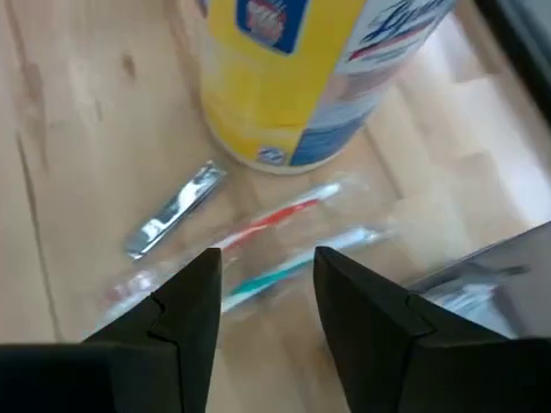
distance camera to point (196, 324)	7.0 cm
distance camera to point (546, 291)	25.4 cm
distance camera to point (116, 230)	22.4 cm
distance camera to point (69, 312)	20.7 cm
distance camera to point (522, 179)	27.7 cm
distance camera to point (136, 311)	6.6 cm
